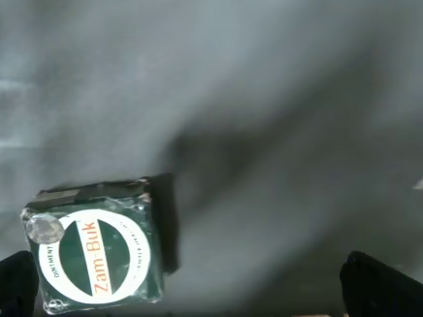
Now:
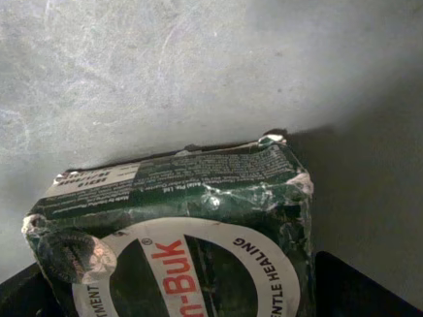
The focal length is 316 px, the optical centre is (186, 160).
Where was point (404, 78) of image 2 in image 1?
[236, 144]
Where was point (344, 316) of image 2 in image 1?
on the gripper
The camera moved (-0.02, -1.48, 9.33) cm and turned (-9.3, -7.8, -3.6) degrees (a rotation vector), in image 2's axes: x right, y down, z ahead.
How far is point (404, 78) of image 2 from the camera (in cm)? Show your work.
Match in image 1: (236, 144)
Lens distortion: small
Corrected for the turn = (236, 144) rotated by (9.3, 7.8, 3.6) degrees = (286, 95)
Parallax in x = 286 - 404 = -118 px
Pixels from centre = 286 - 186 = 100 px
Depth = (focal length * move right - pixels from centre * move ahead) / parallax = (316 * (-0.02) - 100 * 9.33) / (-118) = (-6.32 - 933) / (-118) = -939.32 / (-118) = 8.0 cm
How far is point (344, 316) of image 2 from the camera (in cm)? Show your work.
Match in image 1: it moves with the camera, so can't triangulate
Depth ≈ 7.4 cm
